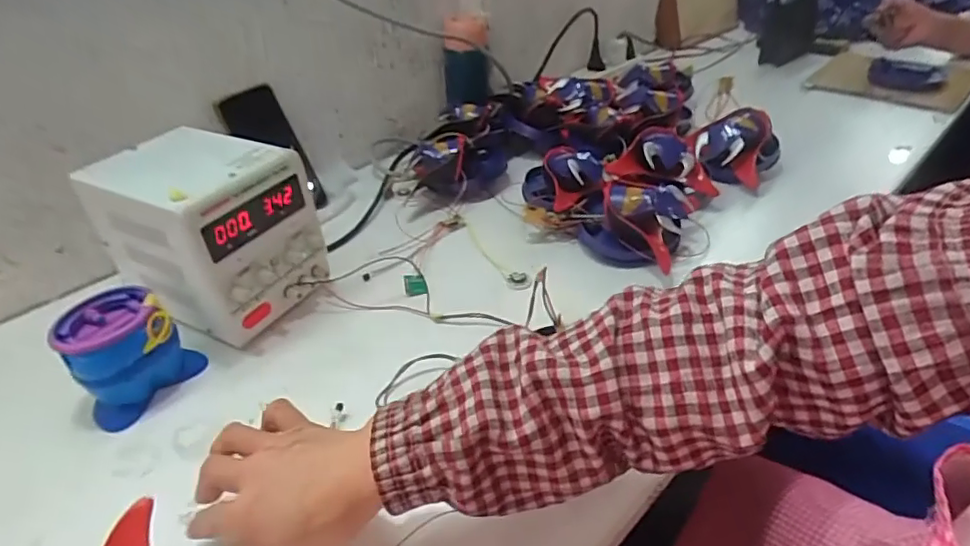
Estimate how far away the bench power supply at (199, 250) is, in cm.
56.6
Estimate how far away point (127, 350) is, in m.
0.462
